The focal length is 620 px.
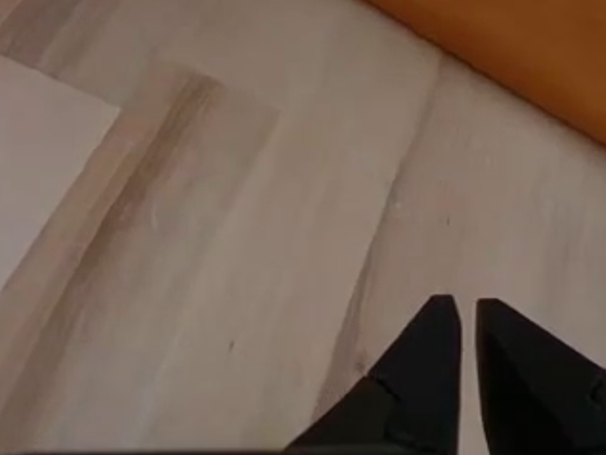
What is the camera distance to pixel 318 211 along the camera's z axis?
0.705ft

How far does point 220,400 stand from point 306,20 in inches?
5.79

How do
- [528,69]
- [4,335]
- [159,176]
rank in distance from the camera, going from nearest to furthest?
[4,335] < [159,176] < [528,69]

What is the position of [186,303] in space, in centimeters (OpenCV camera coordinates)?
(-3.4, 2.3, 19.4)

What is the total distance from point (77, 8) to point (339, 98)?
0.094m

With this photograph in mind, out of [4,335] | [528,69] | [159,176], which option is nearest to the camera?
[4,335]

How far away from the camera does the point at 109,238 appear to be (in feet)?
0.649

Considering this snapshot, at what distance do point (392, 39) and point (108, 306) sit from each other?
14.9 centimetres

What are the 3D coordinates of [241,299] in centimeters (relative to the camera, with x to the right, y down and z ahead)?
(-1.8, 2.2, 19.8)

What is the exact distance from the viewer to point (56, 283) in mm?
189

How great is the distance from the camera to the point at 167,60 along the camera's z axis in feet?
0.741

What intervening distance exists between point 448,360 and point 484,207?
162 mm

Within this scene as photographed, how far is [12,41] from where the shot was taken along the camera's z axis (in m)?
0.216

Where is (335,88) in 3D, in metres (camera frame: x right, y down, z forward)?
(0.013, -0.053, 0.236)

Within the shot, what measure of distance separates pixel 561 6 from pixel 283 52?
136 millimetres

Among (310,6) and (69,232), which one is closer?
(69,232)

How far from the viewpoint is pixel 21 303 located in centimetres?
18.6

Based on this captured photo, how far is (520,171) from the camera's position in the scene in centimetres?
24.0

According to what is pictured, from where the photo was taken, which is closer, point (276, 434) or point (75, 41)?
point (276, 434)

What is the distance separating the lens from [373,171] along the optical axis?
0.740ft

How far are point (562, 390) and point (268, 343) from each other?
0.441ft

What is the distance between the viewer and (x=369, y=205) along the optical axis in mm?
220

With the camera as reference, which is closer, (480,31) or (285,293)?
(285,293)
